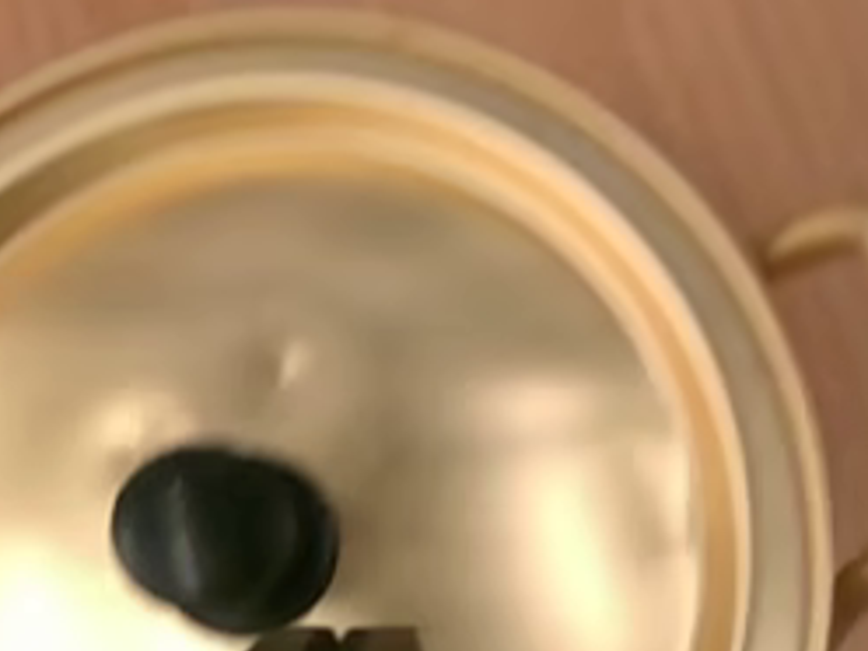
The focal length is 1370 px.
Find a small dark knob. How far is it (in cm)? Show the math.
Position in the image: (222, 533)
Edge pixels: (186, 615), (264, 459)
Apparent size = √((264 − 186)² + (615 − 459)²) = 174 px
Actual size ≈ 2.3 cm
Distance from the camera = focal length × actual size ÷ apparent size = 1370 × 2.3 ÷ 174 = 18.1 cm
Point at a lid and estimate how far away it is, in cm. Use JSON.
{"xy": [330, 295], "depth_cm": 22.4}
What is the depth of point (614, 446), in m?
0.21
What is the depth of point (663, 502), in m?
0.21
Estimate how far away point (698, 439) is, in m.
0.21
